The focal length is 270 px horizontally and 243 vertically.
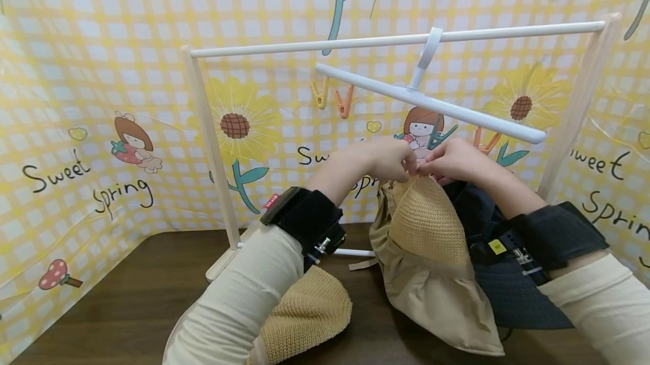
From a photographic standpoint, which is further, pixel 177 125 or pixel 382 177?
pixel 177 125

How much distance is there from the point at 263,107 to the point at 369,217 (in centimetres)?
40.8

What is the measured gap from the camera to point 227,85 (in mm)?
508

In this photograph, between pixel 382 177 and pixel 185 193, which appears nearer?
pixel 382 177

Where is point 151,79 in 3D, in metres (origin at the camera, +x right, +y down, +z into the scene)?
(-0.323, -0.214, 0.509)

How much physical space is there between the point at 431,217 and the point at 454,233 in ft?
0.114

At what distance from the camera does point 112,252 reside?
23.17 inches

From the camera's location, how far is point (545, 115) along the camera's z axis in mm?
609

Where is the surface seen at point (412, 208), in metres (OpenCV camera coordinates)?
(0.123, 0.041, 0.379)

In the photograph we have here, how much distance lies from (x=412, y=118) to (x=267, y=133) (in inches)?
12.73

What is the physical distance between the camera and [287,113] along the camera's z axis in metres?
0.545

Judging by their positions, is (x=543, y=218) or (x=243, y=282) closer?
(x=243, y=282)

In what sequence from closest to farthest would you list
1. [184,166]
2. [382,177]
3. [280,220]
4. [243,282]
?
[243,282] < [280,220] < [382,177] < [184,166]

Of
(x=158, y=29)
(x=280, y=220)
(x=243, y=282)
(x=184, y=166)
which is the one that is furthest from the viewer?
(x=184, y=166)

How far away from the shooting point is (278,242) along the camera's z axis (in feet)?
0.769

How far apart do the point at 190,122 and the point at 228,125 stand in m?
0.076

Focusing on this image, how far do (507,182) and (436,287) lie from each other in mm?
182

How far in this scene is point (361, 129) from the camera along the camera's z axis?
0.602 metres

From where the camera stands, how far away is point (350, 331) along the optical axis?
417 millimetres

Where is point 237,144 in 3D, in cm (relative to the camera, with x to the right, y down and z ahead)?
(-18.3, -9.0, 56.9)

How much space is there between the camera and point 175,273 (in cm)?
58.0

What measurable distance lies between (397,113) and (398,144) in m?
0.304

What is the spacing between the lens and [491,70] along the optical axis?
1.819 ft
